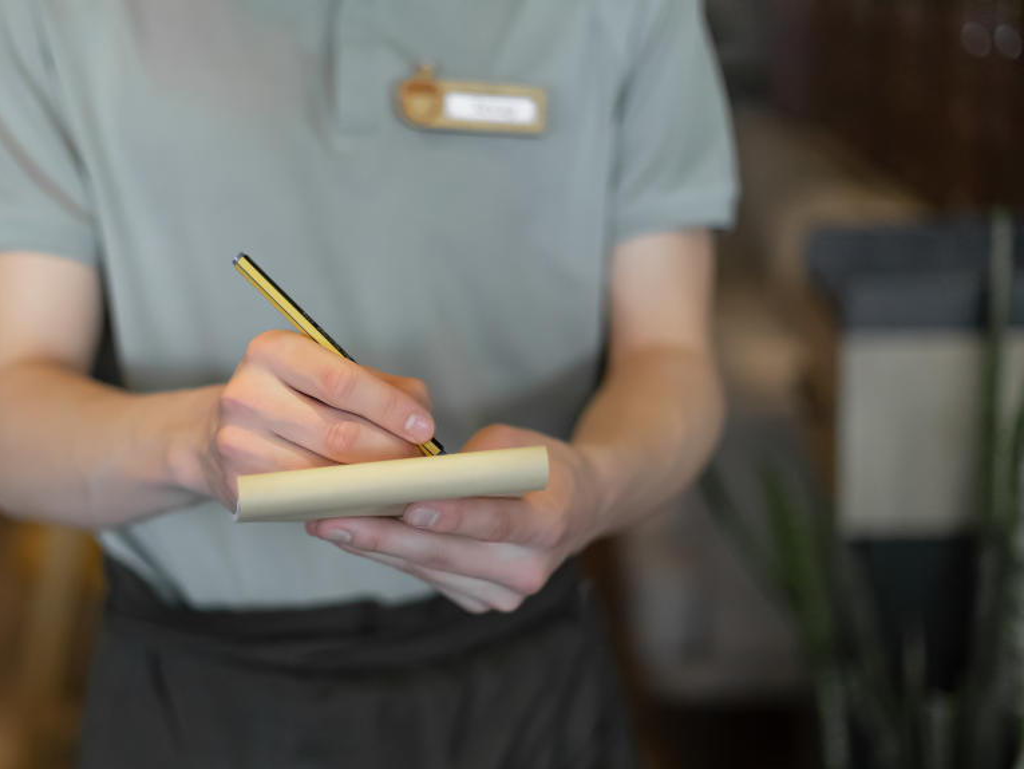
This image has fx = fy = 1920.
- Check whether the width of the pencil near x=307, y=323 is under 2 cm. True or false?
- True.
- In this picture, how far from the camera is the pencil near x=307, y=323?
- 86.5 cm.
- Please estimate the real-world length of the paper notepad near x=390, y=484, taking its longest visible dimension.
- 12.8 cm.
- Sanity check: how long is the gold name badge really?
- 8.1 cm.
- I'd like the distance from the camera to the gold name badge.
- 103.5 cm.
